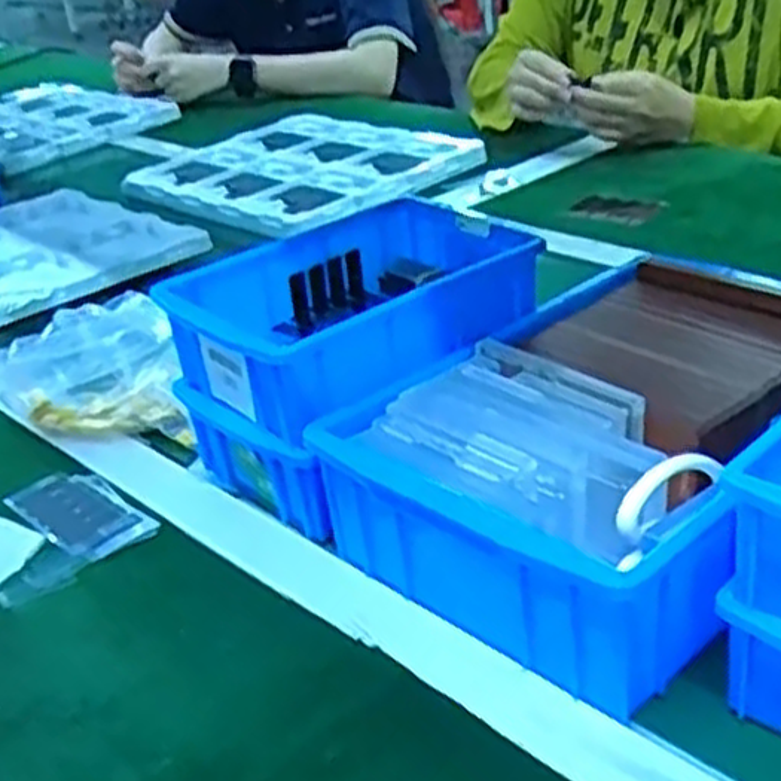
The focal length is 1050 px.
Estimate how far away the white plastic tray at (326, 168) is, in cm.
118.5
